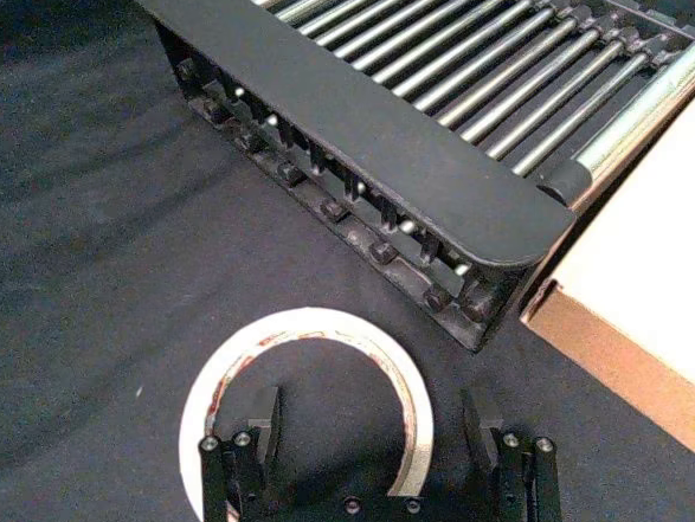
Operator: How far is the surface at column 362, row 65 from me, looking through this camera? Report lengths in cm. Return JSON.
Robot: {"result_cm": 27.0}
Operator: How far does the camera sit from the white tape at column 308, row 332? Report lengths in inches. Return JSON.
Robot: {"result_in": 7.6}
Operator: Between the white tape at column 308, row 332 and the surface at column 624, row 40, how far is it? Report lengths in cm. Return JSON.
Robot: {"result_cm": 25.4}
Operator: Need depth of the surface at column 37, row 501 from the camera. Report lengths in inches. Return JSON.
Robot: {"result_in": 6.6}
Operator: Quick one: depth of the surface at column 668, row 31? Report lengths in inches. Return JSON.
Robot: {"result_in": 10.5}
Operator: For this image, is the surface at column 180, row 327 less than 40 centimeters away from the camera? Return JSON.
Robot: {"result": true}
